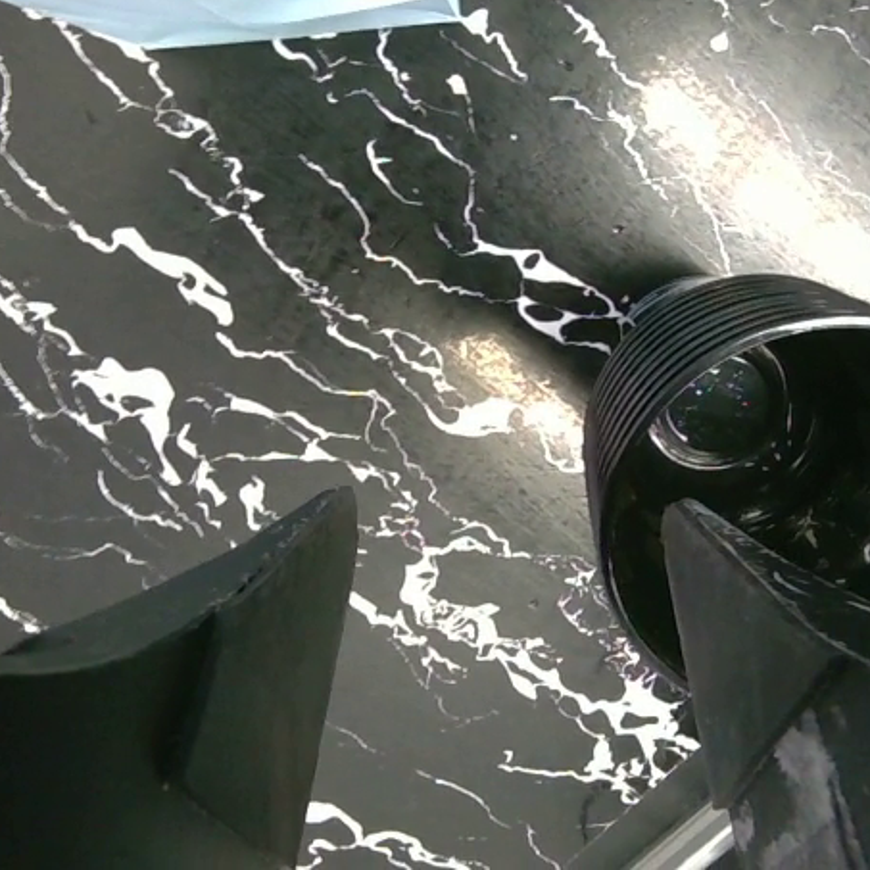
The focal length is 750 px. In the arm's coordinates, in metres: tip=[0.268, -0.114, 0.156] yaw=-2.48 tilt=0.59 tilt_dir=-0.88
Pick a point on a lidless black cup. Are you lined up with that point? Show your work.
Lidless black cup: pixel (830, 423)
Going straight down, the gripper lands at: (527, 362)
Offset right in the image ≈ 0.102 m
Offset up in the image ≈ -0.009 m
Image right, in the arm's axes = (cos(yaw), sin(yaw)) = (cos(-2.48), sin(-2.48)) = (-0.789, -0.614)
Image up, in the arm's axes = (-sin(yaw), cos(yaw)) = (0.614, -0.789)
Move = offset right × image right + offset up × image up = 0.102 × (-0.789, -0.614) + (-0.009) × (0.614, -0.789) = (-0.086, -0.056) m
Goal = tip + move = (0.268, -0.114) + (-0.086, -0.056) = (0.182, -0.170) m
Distance to move = √((-0.086)² + (-0.056)²) = 0.103 m
Lined up (within 0.02 m)? 0.103 ≥ 0.02, so no
